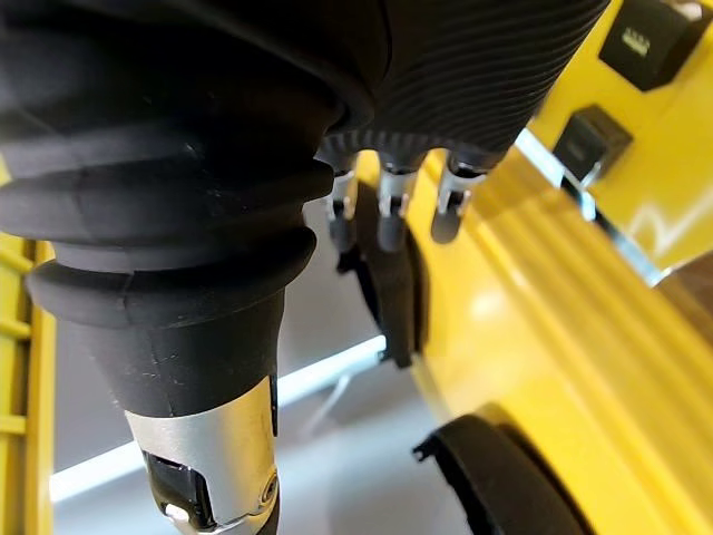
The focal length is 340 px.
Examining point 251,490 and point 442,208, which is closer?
point 251,490

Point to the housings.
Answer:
[397, 291]

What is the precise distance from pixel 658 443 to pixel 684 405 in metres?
0.03

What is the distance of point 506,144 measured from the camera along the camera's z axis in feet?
0.30

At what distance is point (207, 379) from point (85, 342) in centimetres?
2.3

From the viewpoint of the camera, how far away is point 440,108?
0.246 ft

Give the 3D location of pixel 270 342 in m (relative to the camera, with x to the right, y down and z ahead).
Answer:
(-0.018, 0.014, 0.075)

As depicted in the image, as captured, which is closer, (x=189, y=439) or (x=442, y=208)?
(x=189, y=439)

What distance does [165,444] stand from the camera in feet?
0.24

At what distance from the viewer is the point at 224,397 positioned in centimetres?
7.2

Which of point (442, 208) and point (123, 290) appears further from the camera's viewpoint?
point (442, 208)

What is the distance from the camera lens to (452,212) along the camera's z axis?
0.16 meters

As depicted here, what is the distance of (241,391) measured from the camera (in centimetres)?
7.4

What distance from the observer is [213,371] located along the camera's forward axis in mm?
67

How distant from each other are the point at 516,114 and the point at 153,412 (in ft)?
0.34

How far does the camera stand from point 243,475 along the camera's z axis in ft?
0.28

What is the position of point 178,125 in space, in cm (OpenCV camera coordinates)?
(-2.2, -2.0, 4.4)

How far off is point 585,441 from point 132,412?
0.24m
